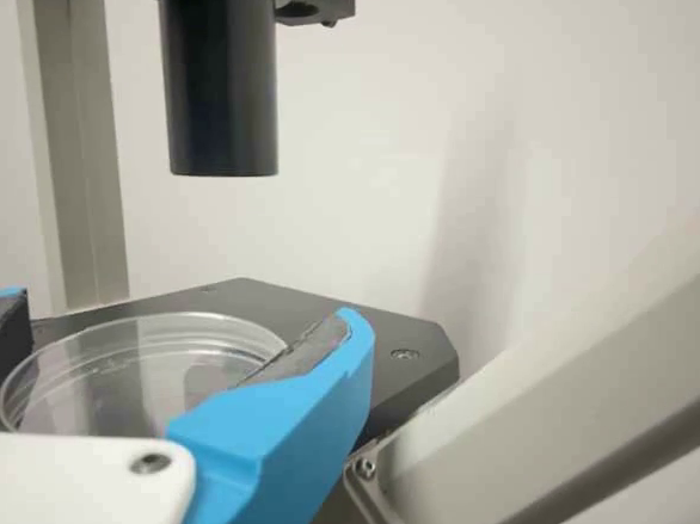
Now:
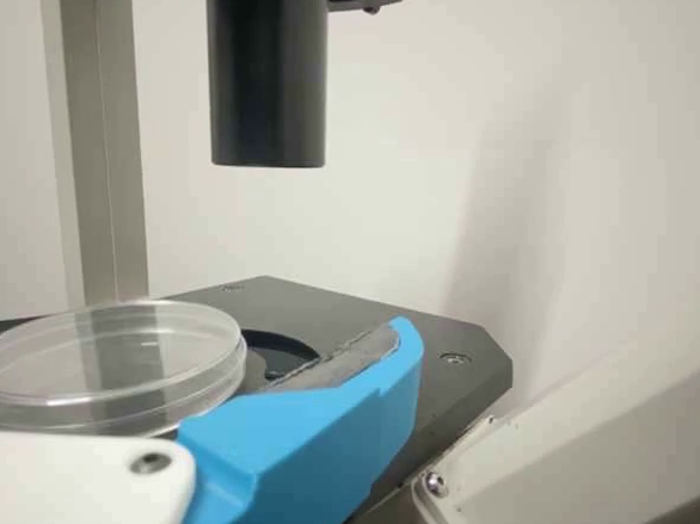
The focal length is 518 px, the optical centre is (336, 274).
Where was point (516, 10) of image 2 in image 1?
out of view
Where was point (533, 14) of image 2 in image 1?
out of view
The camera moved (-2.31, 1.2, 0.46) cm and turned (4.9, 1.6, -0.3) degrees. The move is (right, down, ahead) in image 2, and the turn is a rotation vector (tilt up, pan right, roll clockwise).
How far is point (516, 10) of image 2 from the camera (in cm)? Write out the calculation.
Match in image 1: out of view, so can't triangulate
Depth ~ 35.4 cm
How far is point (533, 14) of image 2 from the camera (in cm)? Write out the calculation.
Match in image 1: out of view, so can't triangulate
Depth ~ 35.0 cm
